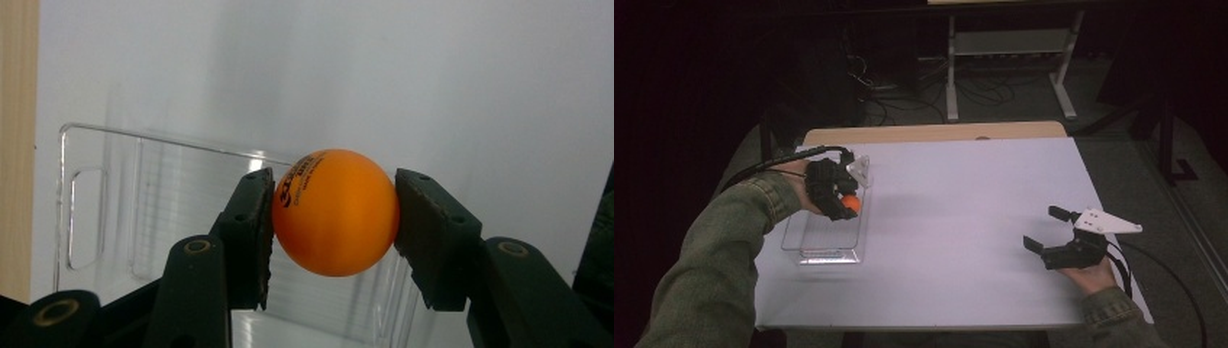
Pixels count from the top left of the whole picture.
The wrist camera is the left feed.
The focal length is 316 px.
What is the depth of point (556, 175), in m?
0.230
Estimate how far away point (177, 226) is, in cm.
30.3
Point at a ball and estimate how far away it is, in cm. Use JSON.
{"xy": [334, 212], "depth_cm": 7.5}
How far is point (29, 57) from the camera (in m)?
0.319
